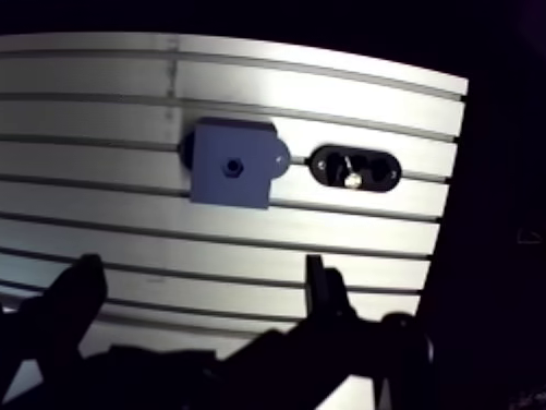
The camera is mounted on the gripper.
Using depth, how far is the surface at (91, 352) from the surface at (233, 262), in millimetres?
around 239 mm
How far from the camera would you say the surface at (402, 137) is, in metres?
around 0.450 m
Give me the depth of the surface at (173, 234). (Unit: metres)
around 0.476 m
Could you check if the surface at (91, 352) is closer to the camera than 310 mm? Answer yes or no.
no
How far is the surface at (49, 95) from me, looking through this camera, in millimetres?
around 420 mm
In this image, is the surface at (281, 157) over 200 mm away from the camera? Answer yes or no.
yes
